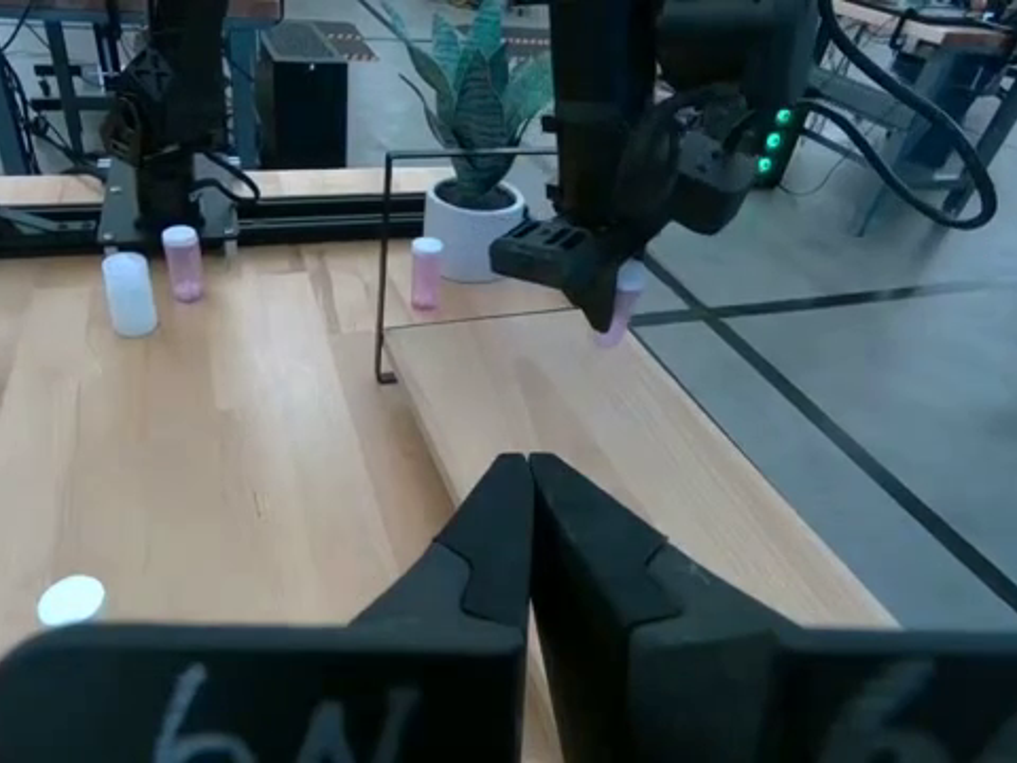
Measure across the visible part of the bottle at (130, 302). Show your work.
Actual size ≈ 6.7 cm
Edges: (123, 254), (136, 335)
Size in the image = √((136 − 123)² + (335 − 254)²) = 82 px
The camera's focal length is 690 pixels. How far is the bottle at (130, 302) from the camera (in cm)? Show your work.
Depth = focal length × actual size / size in the image = 690 × 6.7 / 82 = 56.4 cm
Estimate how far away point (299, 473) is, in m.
0.46
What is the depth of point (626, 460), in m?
0.43
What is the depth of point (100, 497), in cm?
42.5
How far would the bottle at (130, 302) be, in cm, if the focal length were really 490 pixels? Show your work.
Depth = focal length × actual size / size in the image = 490 × 6.7 / 82 = 40.0 cm
